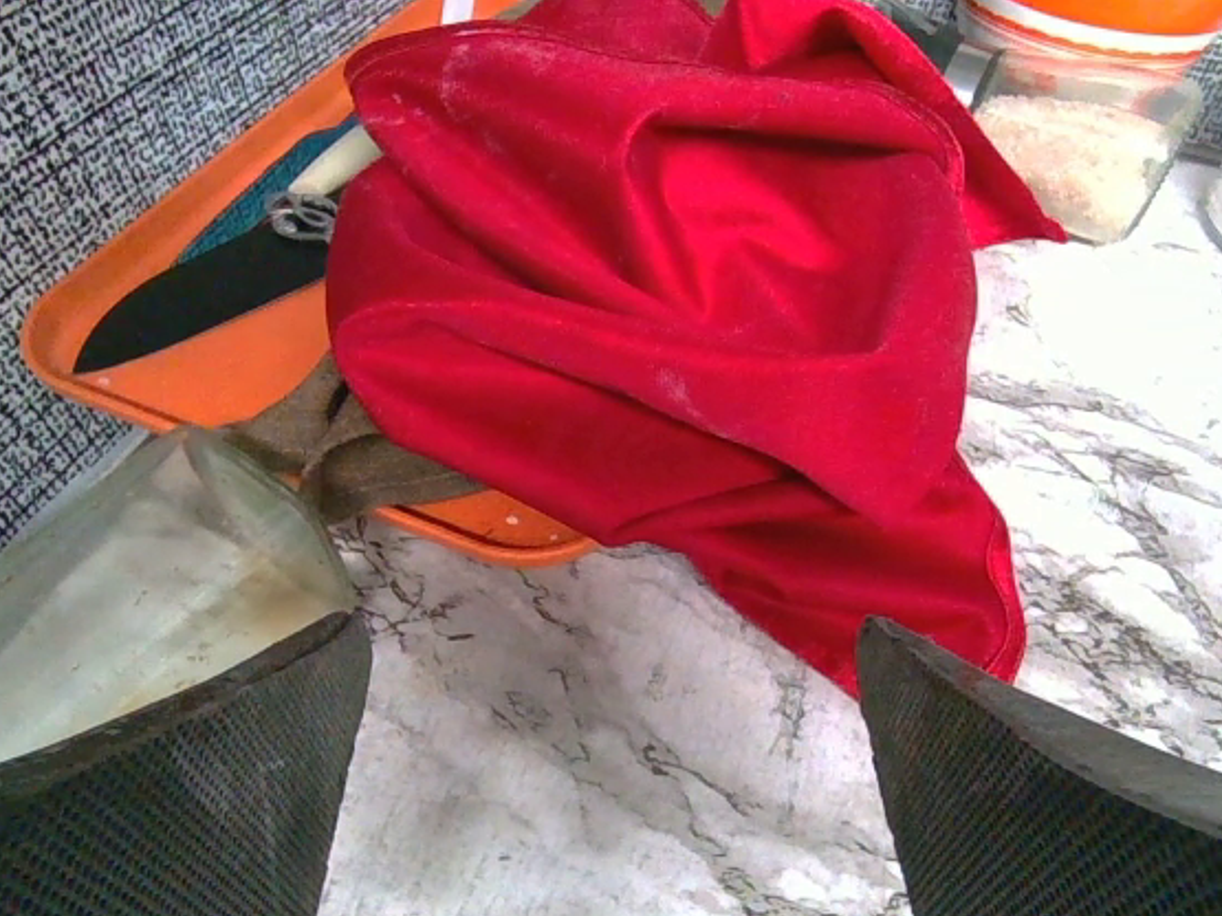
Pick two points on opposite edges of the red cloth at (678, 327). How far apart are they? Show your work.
True size ≈ 16.9 cm
Opposite edges: (328, 296), (966, 353)
Apparent size = √((966 − 328)² + (353 − 296)²) = 641 px
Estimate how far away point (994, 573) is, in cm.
25.6
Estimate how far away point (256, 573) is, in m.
0.243
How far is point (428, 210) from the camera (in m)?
0.265
